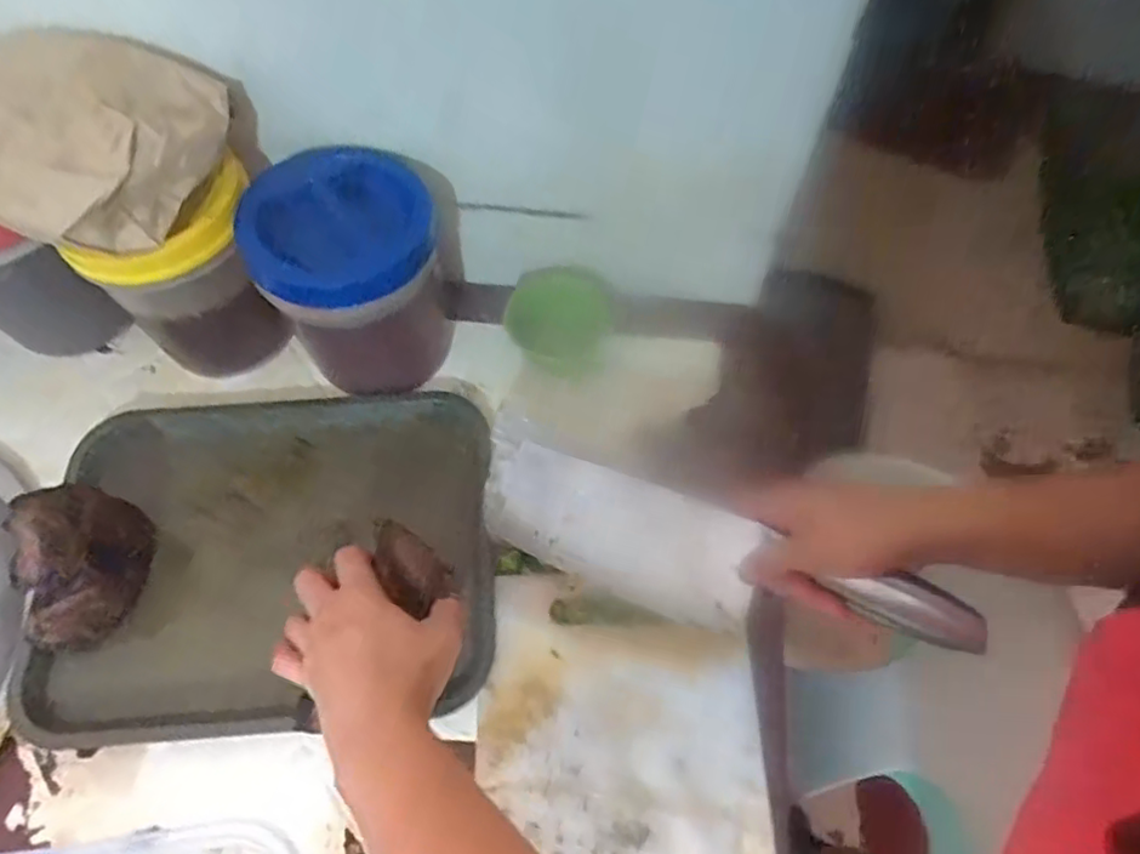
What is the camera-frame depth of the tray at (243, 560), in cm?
55.5
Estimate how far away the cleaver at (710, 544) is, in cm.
46.7
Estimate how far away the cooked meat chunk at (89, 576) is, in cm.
51.6
